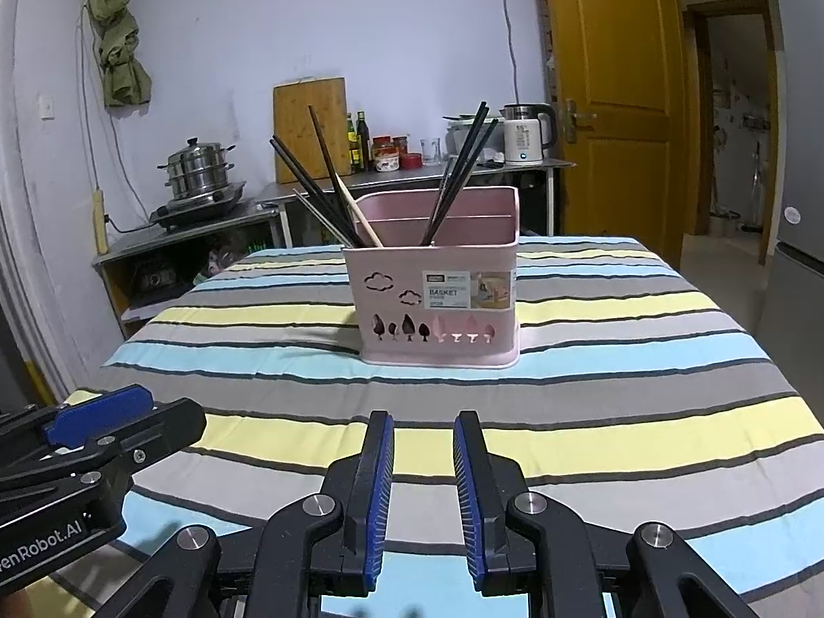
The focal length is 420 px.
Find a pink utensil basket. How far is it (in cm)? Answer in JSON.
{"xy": [439, 304], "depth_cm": 34.0}
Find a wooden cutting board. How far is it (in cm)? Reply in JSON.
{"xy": [327, 95], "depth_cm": 151.0}
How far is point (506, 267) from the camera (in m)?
0.312
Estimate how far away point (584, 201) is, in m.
1.652
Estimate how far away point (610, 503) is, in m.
0.211
